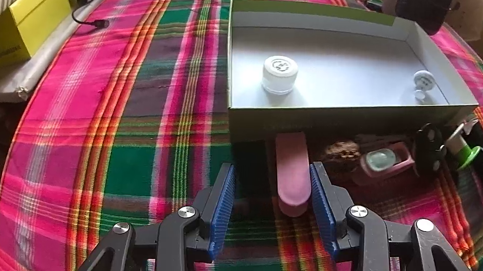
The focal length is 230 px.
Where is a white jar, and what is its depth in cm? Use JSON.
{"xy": [280, 74], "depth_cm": 16.5}
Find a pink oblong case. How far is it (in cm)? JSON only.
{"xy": [292, 177], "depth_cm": 11.9}
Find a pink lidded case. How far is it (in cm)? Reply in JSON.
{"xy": [384, 160], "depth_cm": 12.6}
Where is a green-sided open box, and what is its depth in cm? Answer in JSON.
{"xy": [345, 115], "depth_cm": 13.5}
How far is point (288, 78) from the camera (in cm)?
16.7
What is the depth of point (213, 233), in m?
0.070
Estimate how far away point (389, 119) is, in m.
0.147
